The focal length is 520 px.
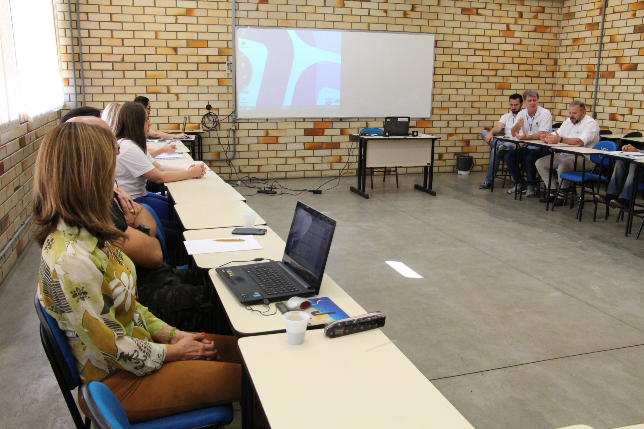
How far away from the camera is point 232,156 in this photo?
25.7ft

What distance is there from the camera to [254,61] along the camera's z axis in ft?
24.9

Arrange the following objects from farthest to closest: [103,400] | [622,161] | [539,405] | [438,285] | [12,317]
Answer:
1. [622,161]
2. [438,285]
3. [12,317]
4. [539,405]
5. [103,400]

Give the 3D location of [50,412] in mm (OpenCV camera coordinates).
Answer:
(-1173, 855, 2244)

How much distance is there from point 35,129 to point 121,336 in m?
4.33

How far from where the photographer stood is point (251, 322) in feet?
5.44

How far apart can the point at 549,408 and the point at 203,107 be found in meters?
6.41

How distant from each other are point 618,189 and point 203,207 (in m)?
4.78

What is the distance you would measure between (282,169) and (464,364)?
5770 mm

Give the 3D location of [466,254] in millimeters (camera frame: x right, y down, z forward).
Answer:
(1253, 344, 4500)

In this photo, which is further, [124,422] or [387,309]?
[387,309]

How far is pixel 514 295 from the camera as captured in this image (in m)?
3.61

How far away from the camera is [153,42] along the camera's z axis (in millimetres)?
7219

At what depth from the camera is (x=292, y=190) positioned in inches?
284

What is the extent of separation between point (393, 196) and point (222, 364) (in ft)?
17.8

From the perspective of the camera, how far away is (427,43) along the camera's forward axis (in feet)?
27.2

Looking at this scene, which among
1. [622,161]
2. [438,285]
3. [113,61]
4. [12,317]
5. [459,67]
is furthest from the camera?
[459,67]

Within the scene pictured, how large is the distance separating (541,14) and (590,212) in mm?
4328

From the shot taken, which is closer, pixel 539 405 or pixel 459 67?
pixel 539 405

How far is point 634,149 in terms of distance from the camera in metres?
5.88

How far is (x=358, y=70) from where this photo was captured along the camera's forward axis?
26.4 ft

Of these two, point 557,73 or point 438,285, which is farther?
point 557,73

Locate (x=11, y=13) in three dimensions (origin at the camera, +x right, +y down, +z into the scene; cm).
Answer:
(-260, -169, 437)
